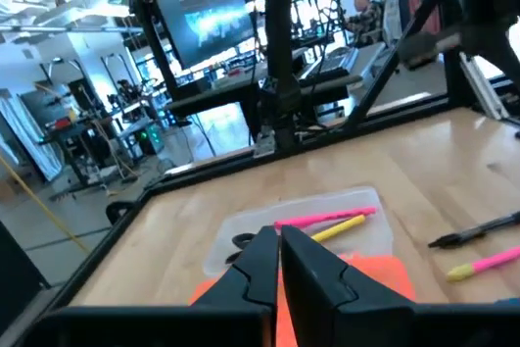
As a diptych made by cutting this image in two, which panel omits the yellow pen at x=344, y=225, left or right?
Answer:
left
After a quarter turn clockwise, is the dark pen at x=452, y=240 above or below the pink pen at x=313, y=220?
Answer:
below
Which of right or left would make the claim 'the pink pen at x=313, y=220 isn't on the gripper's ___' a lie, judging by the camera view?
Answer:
right
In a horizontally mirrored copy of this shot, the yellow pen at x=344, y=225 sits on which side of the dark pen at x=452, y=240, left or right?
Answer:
right
